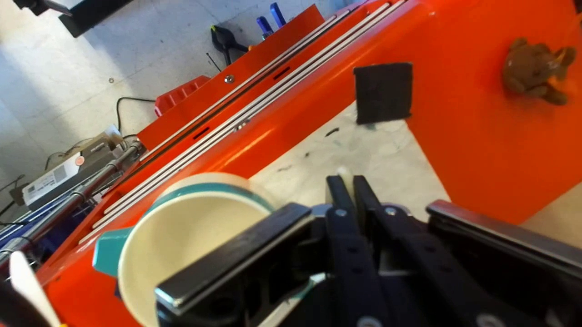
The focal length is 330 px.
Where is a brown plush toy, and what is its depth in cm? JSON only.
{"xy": [536, 70], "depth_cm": 27.0}
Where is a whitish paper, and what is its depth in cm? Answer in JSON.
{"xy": [382, 154], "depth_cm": 29.6}
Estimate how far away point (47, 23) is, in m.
1.133
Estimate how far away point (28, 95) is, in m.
1.185
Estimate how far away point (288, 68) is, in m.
0.588
